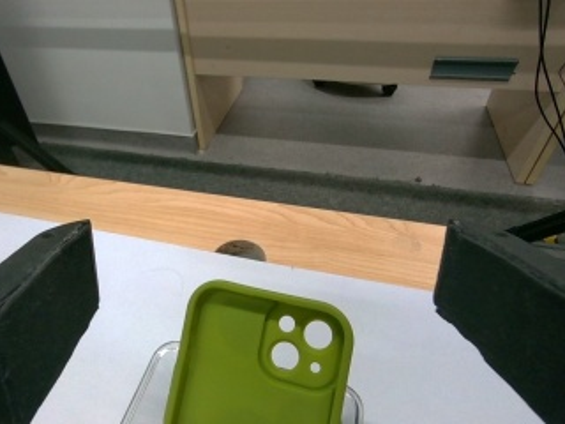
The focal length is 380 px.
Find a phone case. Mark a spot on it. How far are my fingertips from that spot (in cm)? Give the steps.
Where the fingertips would meet: pixel (262, 240), depth ≈ 11.2 cm
Phone case: pixel (262, 366), depth ≈ 17.6 cm
Ahead = object depth − fingertip depth = 17.6 − 11.2 = 6.4 cm
Right of the fingertips ≈ 0.5 cm
Down from the fingertips ≈ 6.3 cm
Distance = √(ahead² + right² + down²) = √(6.4² + 0.5² + 6.3²) = 9.0 cm
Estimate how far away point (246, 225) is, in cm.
38.6
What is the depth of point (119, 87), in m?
1.470
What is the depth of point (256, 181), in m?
1.443
